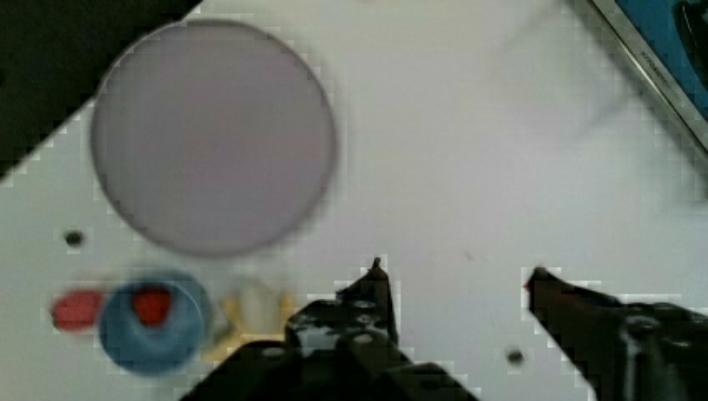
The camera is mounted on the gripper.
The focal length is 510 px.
**How far off is the spot at (490, 25) from whoever took this picture?
[a] 113.3 cm
[b] 25.4 cm
[c] 12.0 cm
[d] 53.6 cm**
[d]

**Q: distance between the spot at (226, 274) and the spot at (490, 25)?
[a] 84.4 cm
[b] 56.2 cm
[c] 37.4 cm
[d] 24.9 cm**
[c]

**How far is the spot at (5, 249) from me, looking through this camera?
[a] 24.4 cm
[b] 5.3 cm
[c] 52.4 cm
[d] 11.4 cm**
[c]

**Check whether the distance from the camera to the spot at (581, 176) exceeds 70 cm.
[a] Yes
[b] No**
[b]

**If I drew a straight line from the spot at (498, 328) to the spot at (573, 137), how long would it be?
[a] 21.2 cm
[b] 32.6 cm**
[a]

**I want to know how far the spot at (403, 231) is from the spot at (581, 176).
[a] 5.1 cm
[b] 19.4 cm
[c] 2.6 cm
[d] 10.0 cm**
[b]

